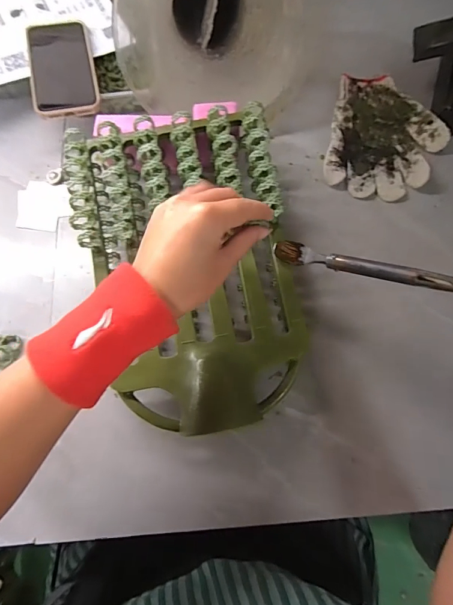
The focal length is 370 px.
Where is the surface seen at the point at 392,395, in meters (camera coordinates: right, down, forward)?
(0.179, 0.101, 0.397)

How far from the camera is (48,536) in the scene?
0.359 metres

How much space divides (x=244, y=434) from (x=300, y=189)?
1.022 ft

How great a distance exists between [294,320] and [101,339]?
196 millimetres

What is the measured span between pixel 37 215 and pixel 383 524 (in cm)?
132.7

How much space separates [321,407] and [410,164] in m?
0.336

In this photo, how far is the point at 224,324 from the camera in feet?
1.197

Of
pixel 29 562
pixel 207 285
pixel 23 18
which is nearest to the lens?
pixel 207 285

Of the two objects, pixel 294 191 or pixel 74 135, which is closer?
pixel 74 135

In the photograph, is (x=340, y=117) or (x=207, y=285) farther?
(x=340, y=117)

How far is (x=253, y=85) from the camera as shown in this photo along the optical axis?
47.9cm

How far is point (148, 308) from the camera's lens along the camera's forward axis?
0.821 ft

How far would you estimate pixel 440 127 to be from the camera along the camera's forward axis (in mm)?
486

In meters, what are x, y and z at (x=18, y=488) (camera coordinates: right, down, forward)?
(-0.147, 0.131, 0.258)

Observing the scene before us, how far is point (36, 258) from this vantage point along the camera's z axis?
44.9 centimetres

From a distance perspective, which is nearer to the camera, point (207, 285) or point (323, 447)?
point (207, 285)

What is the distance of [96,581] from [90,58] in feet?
2.028

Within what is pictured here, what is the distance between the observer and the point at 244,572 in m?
0.343

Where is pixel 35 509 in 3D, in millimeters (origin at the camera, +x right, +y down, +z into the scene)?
(-192, 207, 367)

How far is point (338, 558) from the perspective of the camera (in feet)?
1.436

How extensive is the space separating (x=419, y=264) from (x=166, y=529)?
1.332ft

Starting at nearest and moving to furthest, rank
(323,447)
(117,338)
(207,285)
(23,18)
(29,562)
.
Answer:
1. (117,338)
2. (207,285)
3. (323,447)
4. (23,18)
5. (29,562)

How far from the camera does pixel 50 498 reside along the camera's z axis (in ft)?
1.215
